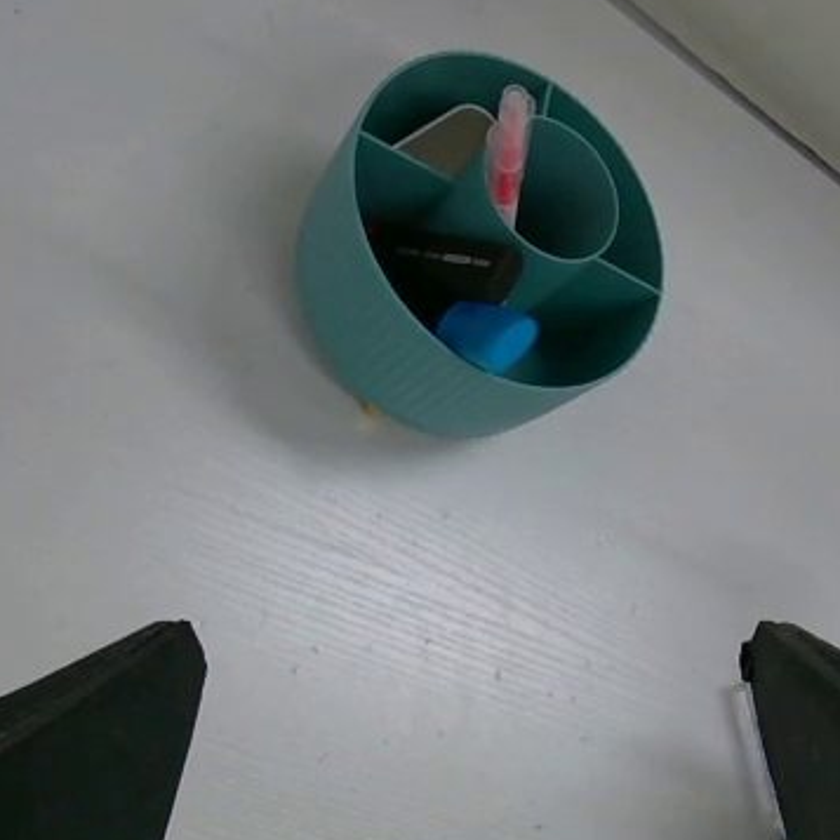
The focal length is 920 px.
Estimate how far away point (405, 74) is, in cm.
36.2
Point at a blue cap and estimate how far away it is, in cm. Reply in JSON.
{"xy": [490, 337], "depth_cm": 33.3}
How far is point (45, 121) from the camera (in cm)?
37.9
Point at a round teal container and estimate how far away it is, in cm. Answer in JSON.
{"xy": [589, 243], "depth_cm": 37.5}
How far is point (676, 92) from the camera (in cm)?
58.2
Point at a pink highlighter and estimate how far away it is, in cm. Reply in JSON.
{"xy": [516, 109], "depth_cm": 32.6}
